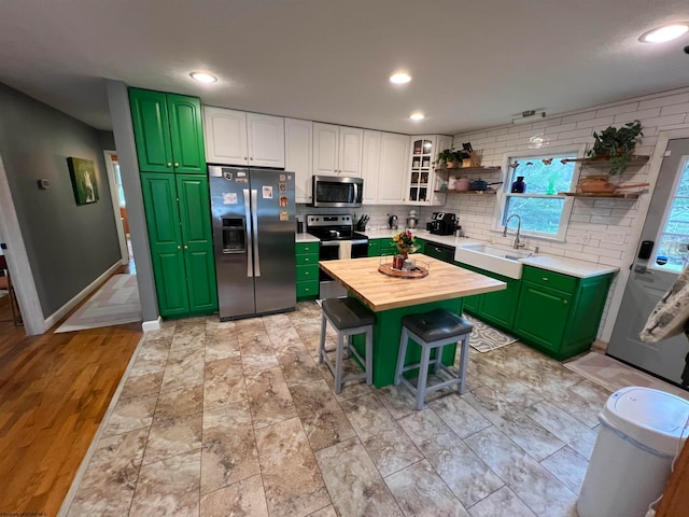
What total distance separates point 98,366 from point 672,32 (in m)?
4.52

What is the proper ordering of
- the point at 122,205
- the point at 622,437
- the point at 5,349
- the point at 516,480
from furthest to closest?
the point at 122,205 → the point at 5,349 → the point at 516,480 → the point at 622,437

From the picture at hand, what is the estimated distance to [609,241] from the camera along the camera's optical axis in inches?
106

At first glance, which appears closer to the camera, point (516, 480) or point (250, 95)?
point (516, 480)

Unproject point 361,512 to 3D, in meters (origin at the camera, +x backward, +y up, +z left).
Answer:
(-1.37, -1.24, -0.08)

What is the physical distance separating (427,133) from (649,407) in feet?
12.6

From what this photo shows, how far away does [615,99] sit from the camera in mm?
2496

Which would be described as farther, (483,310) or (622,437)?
(483,310)

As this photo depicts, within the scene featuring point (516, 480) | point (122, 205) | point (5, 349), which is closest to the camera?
point (516, 480)

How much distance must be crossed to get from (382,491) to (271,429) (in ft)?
2.56

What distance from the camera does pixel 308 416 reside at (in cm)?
195

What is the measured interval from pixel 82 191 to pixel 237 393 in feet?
12.7

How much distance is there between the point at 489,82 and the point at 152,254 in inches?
138

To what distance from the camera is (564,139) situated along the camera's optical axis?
2941 mm

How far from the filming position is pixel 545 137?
310cm

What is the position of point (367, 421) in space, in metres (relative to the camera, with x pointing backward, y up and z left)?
(-1.92, -1.12, -0.16)

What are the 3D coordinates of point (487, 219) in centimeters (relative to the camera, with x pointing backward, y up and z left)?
(-385, 54, -196)

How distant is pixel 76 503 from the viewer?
1.38m

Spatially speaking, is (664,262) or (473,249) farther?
(473,249)

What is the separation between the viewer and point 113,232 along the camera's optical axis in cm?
517

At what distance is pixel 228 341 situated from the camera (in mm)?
2873

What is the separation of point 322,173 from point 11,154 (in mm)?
3062

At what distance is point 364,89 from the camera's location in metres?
2.49
